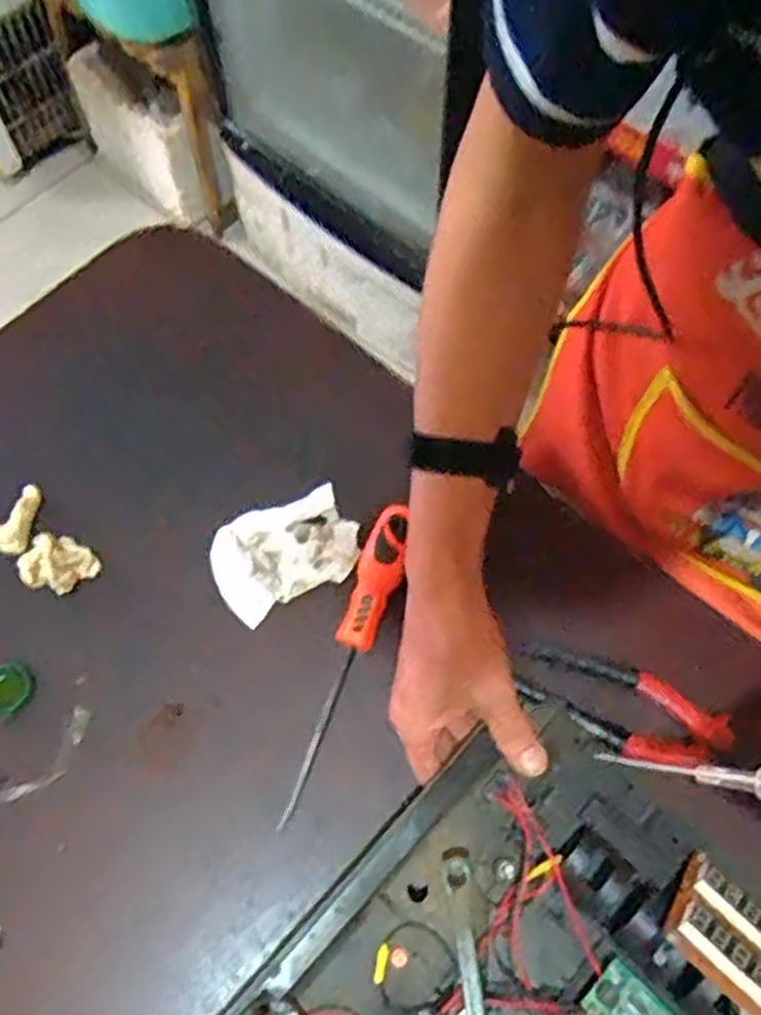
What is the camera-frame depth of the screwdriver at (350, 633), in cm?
54.9
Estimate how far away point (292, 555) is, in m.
0.566
